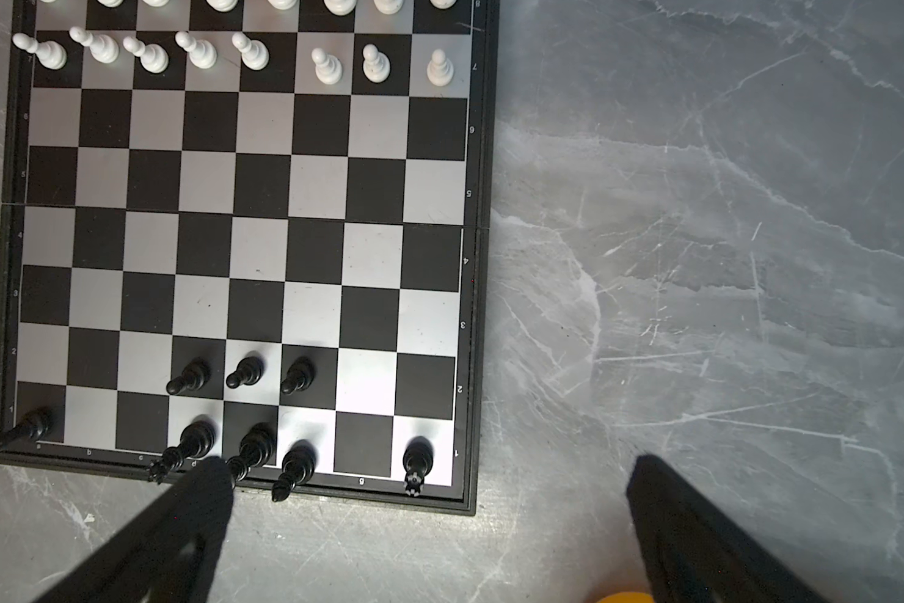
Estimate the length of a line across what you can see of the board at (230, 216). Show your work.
Physical size ≈ 31.5 cm
Endpoints: (1, 206), (487, 229)
Size in pixels = √((487 - 1)² + (229 - 206)²) = 487 px
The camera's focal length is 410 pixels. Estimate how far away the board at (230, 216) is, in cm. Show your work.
Distance = focal length · physical size / size in pixels = 410 · 31.5 / 487 = 26.5 cm
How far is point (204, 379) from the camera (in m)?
0.252
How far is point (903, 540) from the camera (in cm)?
24.1
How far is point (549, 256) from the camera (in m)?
0.260
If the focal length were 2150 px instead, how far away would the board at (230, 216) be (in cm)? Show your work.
Distance = focal length · physical size / size in pixels = 2150 · 31.5 / 487 = 139.1 cm
